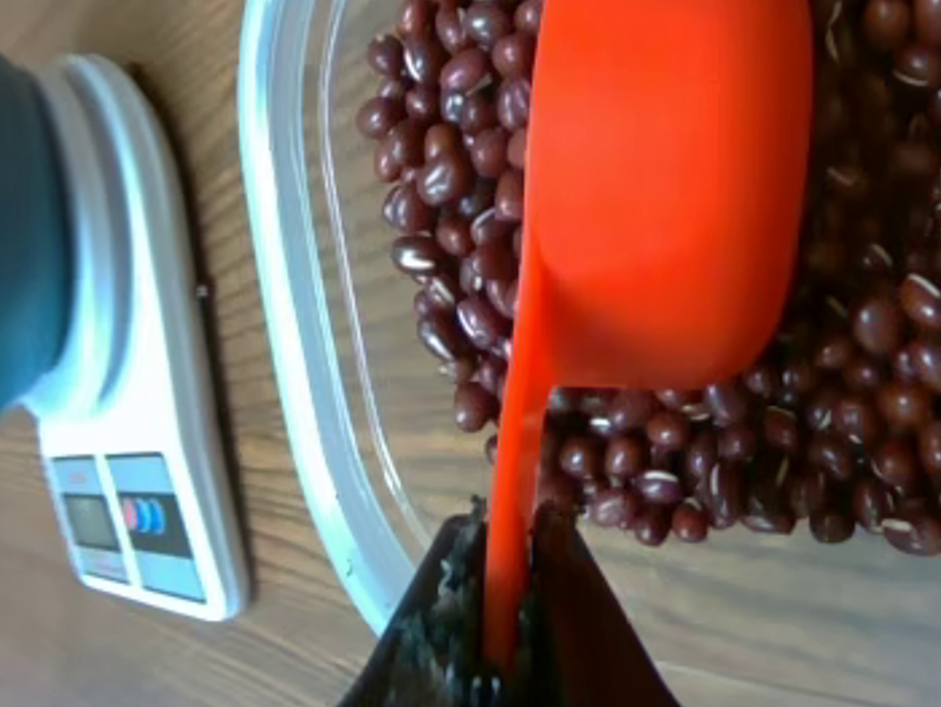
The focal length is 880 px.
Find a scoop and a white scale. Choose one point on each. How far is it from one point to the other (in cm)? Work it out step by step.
Scoop: at (668, 108), depth ≈ 8.8 cm
White scale: at (130, 447), depth ≈ 32.2 cm
Offset in the image plane ≈ 18.5 cm
Depth offset = 32.2 - 8.8 = 23.4 cm
Straight-line distance = sqrt(offset in the image plane^2 + depth offset^2) = sqrt(18.5^2 + 23.4^2) = 29.8 cm
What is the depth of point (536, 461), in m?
0.082
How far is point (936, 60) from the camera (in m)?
0.105
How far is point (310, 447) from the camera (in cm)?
12.6
